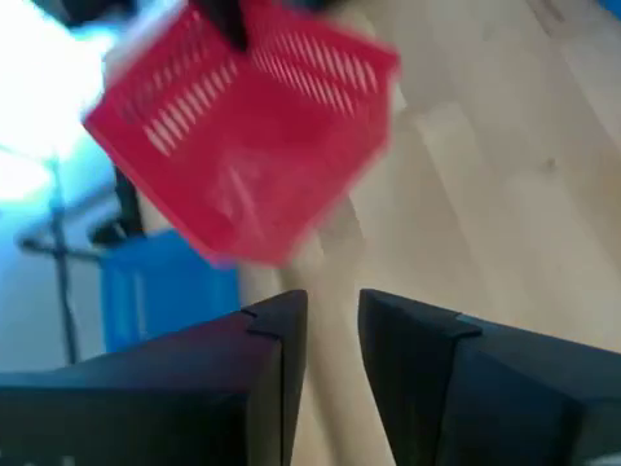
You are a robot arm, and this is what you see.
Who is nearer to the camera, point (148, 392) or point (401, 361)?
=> Point (148, 392) is in front.
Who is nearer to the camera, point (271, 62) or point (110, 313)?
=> Point (271, 62) is in front.
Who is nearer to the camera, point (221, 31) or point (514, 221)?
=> Point (221, 31) is in front.
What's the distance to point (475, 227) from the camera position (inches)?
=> 16.2 inches.
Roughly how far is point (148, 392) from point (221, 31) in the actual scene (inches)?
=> Somewhere around 10.2 inches.
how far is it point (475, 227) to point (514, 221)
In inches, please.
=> Best guess: 1.3 inches.
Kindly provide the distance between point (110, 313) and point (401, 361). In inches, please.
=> Around 18.0 inches.
